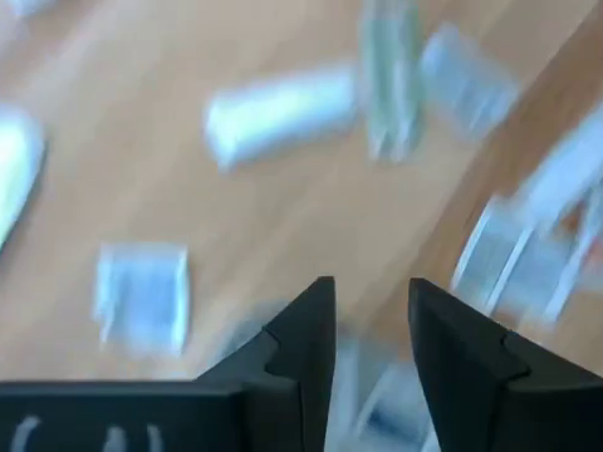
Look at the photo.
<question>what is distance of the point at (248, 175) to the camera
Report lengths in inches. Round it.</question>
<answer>Approximately 9 inches.</answer>
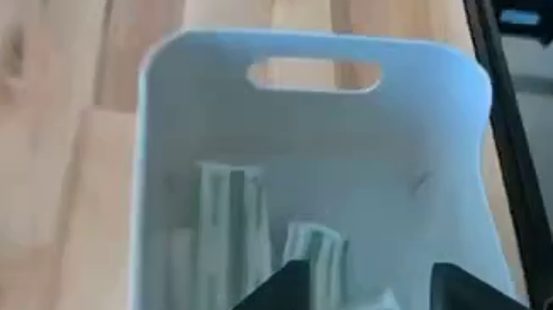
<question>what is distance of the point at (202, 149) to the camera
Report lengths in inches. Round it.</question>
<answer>Approximately 11 inches.</answer>
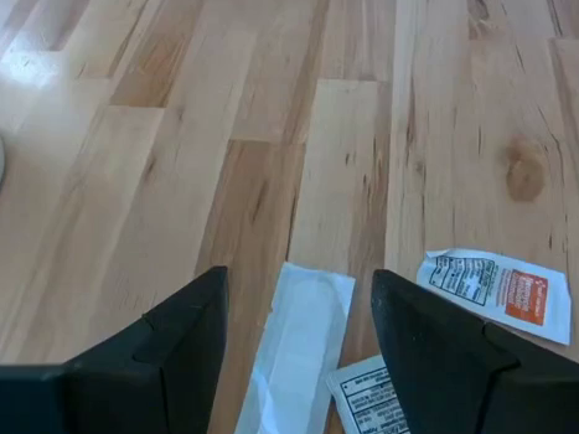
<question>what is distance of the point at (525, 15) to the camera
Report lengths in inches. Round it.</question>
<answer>Approximately 10 inches.</answer>
